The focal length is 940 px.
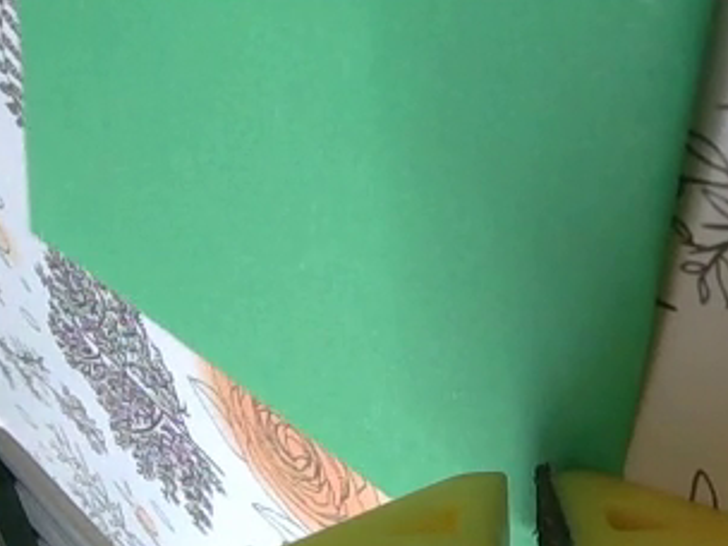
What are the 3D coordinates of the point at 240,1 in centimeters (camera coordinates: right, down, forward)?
(-1.2, -2.7, 9.5)

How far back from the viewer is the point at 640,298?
0.071 meters

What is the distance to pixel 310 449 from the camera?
0.448ft

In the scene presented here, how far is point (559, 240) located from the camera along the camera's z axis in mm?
75

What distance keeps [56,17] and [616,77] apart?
0.302 ft

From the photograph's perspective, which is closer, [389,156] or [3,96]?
[389,156]

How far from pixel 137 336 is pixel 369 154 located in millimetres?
92

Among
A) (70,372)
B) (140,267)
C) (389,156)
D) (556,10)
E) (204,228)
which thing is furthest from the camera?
(70,372)

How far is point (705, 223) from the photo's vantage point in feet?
0.206

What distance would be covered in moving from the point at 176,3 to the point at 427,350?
0.047 meters

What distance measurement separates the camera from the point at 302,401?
0.425 feet

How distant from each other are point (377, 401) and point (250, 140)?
0.034 metres

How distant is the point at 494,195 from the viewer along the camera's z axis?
79mm

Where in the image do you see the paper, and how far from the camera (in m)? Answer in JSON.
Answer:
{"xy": [377, 13], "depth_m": 0.079}

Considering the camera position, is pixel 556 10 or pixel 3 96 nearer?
pixel 556 10

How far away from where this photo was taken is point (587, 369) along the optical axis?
8.1cm

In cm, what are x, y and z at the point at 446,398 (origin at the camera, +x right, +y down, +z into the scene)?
(0.9, 1.3, 10.1)

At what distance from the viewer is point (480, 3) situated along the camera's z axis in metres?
0.069
